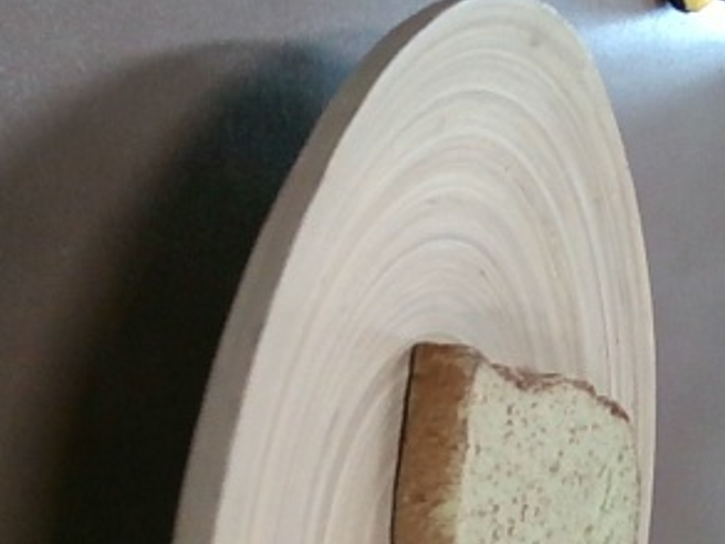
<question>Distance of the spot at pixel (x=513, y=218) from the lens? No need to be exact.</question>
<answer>29 cm</answer>
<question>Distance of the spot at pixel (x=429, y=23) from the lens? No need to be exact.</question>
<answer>20 cm</answer>
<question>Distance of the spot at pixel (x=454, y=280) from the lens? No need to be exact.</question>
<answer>27 cm</answer>
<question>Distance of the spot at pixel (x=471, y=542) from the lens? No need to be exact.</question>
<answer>26 cm</answer>
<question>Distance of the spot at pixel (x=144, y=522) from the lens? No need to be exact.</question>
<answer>20 cm</answer>
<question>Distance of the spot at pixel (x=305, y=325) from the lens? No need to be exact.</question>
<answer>19 cm</answer>
